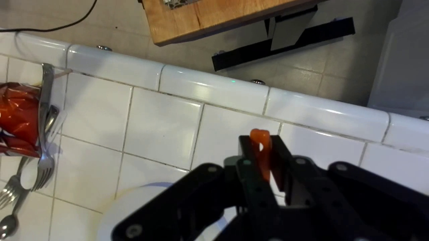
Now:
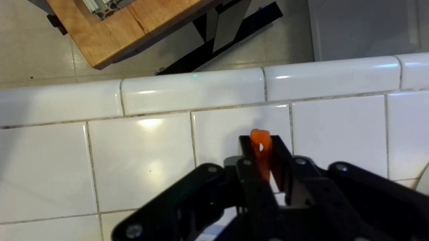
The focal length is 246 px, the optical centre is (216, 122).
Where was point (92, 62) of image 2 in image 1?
[155, 40]
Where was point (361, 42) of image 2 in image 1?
[420, 85]
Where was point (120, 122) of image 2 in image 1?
[154, 95]
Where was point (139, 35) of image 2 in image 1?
[195, 28]
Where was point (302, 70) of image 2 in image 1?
[300, 100]
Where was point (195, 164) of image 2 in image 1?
[195, 143]
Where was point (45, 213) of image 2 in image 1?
[90, 138]
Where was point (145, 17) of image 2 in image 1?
[204, 15]
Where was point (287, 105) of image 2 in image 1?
[278, 123]
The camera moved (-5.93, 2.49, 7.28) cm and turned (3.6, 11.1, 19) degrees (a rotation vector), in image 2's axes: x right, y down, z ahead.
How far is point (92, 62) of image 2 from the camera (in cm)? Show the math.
In image 1: (155, 40)
Lens distortion: small
Without the rotation = (155, 40) rotated by (-3.6, -11.1, -19) degrees = (80, 85)
Parallax in y = 85 - 62 = 23 px
Pixels from centre = 85 - 122 = -37 px
Depth = (focal length * move down - pixels from centre * move ahead) / parallax = (246 * 2.49 - (-37) * 7.28) / 23 = (612.54 - (-269.36)) / 23 = 881.9 / 23 = 38.3 cm
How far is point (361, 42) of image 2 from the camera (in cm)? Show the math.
In image 1: (420, 85)
Lens distortion: small
Without the rotation = (420, 85) rotated by (-3.6, -11.1, -19) degrees = (332, 55)
Parallax in x = 332 - 361 = -29 px
Pixels from centre = 332 - 216 = 116 px
Depth = (focal length * move right - pixels from centre * move ahead) / parallax = (246 * (-5.93) - 116 * 7.28) / (-29) = (-1458.78 - 844.48) / (-29) = -2303.26 / (-29) = 79.4 cm
